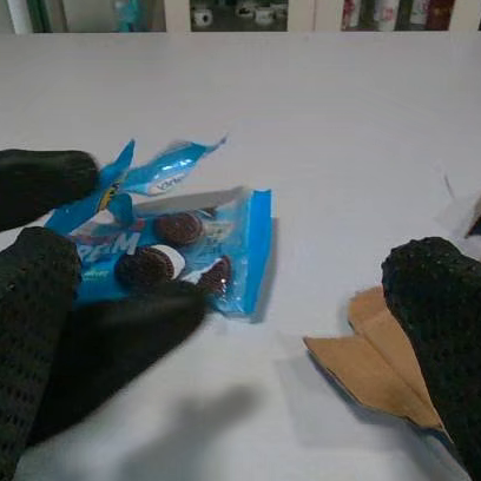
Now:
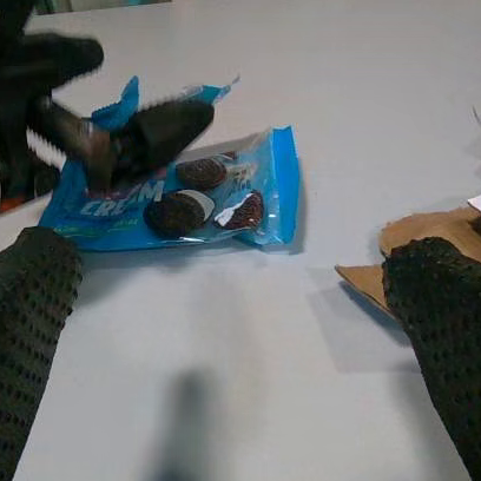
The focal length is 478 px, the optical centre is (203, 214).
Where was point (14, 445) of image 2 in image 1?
on the gripper
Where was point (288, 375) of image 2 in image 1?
[250, 447]
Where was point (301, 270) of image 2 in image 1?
[270, 335]
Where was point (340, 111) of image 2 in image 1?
[319, 167]
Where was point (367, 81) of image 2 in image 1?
[347, 138]
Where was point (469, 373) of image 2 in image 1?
on the gripper
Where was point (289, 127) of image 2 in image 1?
[269, 191]
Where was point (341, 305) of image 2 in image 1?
[306, 376]
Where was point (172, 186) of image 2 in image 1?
[147, 240]
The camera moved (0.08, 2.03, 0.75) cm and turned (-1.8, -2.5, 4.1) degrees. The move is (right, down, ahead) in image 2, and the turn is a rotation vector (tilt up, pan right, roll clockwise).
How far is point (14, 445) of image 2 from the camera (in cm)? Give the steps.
Match in image 1: it moves with the camera, so can't triangulate
Estimated depth: about 7.1 cm
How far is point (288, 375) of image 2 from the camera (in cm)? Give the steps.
Match in image 1: (250, 447)
Lens distortion: small
With the camera's turn undone = (250, 447) rotated by (1.8, 2.5, -4.1) degrees = (286, 425)
Disparity in y = 425 - 375 = 50 px
Pixels from centre = 425 - 214 = 211 px
Depth = (focal length * move down - pixels from centre * move ahead) / disparity = (478 * 2.03 - 211 * 0.75) / 50 = (970.34 - 158.25) / 50 = 812.09 / 50 = 16.2 cm
